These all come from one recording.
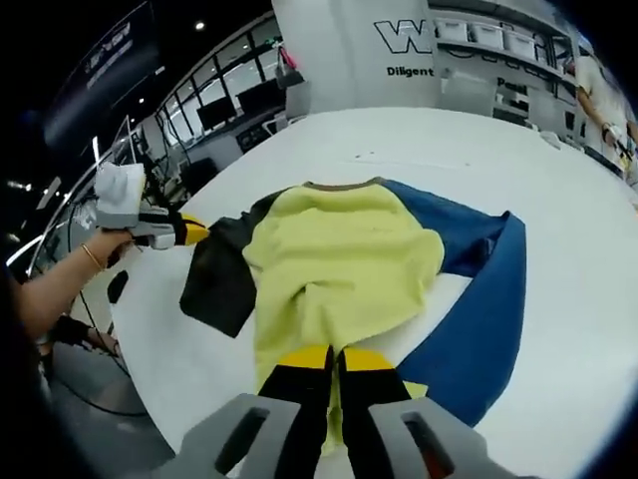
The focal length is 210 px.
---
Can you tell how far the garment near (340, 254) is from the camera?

20.9cm.

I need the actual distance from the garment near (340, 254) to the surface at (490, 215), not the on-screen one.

22.0cm.

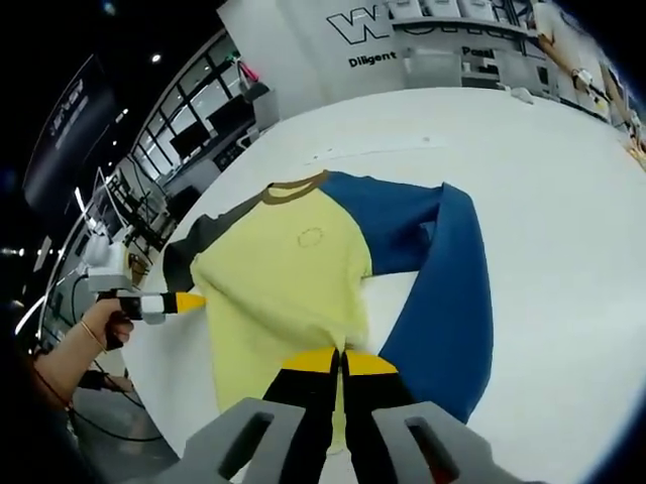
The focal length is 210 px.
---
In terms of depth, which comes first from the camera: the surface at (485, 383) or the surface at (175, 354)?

The surface at (485, 383).

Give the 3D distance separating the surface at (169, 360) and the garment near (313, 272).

27.1cm.

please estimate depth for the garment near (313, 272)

21.0cm.

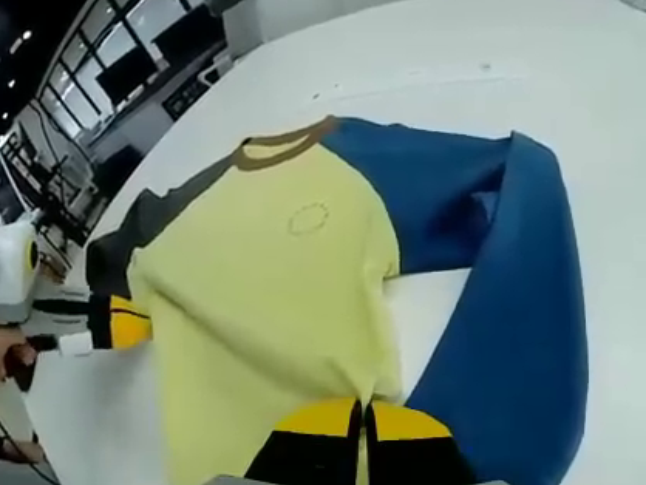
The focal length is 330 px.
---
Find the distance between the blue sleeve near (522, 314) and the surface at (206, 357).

19.3cm.

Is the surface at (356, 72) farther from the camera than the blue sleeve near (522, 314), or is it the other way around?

The surface at (356, 72).

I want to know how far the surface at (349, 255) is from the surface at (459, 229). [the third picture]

7.3cm.

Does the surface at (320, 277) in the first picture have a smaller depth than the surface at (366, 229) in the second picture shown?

Yes.

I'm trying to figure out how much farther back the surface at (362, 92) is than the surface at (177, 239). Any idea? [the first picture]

174.7cm.

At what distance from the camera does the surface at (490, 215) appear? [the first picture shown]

22.8cm.

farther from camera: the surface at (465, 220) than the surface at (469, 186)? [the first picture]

No.

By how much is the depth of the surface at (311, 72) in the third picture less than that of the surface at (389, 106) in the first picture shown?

149.6cm.

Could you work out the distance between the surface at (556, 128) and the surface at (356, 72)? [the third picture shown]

31.1cm.

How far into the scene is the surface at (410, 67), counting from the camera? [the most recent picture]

37.8cm.

